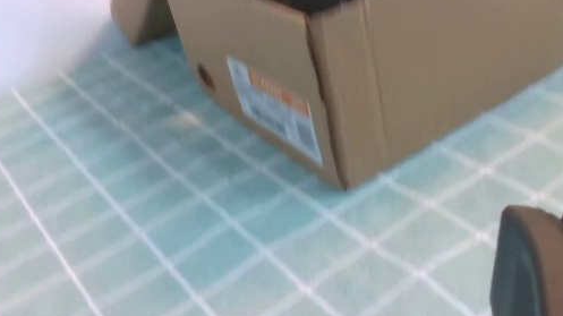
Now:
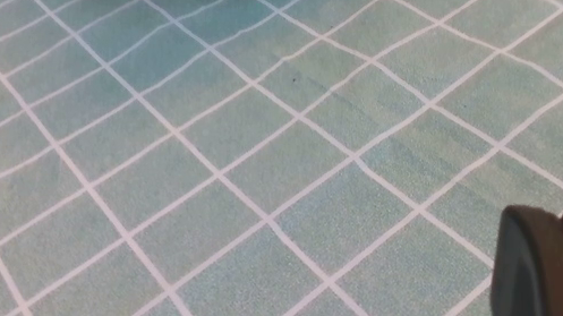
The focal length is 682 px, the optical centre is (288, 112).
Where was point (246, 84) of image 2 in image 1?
[300, 291]
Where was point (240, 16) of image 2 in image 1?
[293, 218]
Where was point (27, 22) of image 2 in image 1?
[97, 216]
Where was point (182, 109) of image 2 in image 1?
[240, 315]
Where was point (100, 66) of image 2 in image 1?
[163, 266]
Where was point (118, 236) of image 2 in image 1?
out of view
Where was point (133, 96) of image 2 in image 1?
[193, 299]
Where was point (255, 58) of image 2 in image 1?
[308, 263]
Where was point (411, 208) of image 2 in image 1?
out of view
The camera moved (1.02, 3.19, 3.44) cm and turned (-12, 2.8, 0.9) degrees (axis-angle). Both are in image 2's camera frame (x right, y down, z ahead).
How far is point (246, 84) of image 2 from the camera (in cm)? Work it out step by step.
In image 1: (300, 291)
Lens distortion: small
With the camera's turn undone = (300, 291) rotated by (12, -2.8, -0.9) degrees = (268, 144)
Shift in y = 144 - 84 = 60 px
Pixels from centre = 144 - 112 = 32 px
Depth = (focal length · move down - pixels from centre · move ahead) / shift = (682 · 3.19 - 32 · 3.44) / 60 = (2175.58 - 110.08) / 60 = 2065.5 / 60 = 34.4 cm
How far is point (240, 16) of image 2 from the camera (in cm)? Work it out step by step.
In image 1: (293, 218)
Lens distortion: small
With the camera's turn undone = (293, 218) rotated by (12, -2.8, -0.9) degrees = (260, 74)
Shift in y = 74 - 16 = 58 px
Pixels from centre = 74 - 112 = -38 px
Depth = (focal length · move down - pixels from centre · move ahead) / shift = (682 · 3.19 - (-38) · 3.44) / 58 = (2175.58 - (-130.72)) / 58 = 2306.3 / 58 = 39.8 cm
